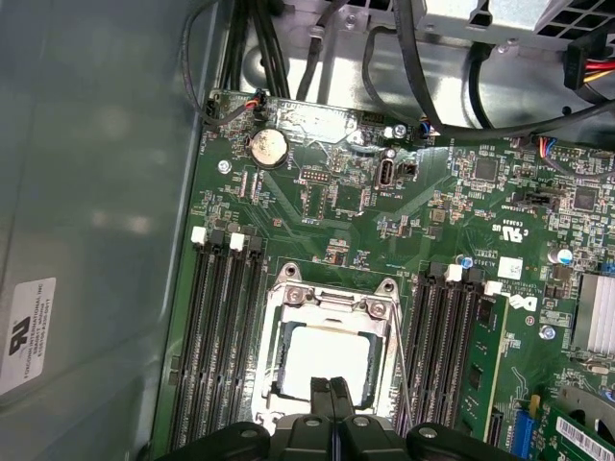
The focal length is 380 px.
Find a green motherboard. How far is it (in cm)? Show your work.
Location: (368, 199)
Endpoints: (178, 278), (582, 278)
Apparent size = 582 - 178 = 404 px
Physical size ≈ 22.9 cm
Depth = focal length × physical size / apparent size = 380 × 22.9 / 404 = 21.5 cm
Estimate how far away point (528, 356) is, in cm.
21.3
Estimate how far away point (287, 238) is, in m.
0.215
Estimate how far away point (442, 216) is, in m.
0.212
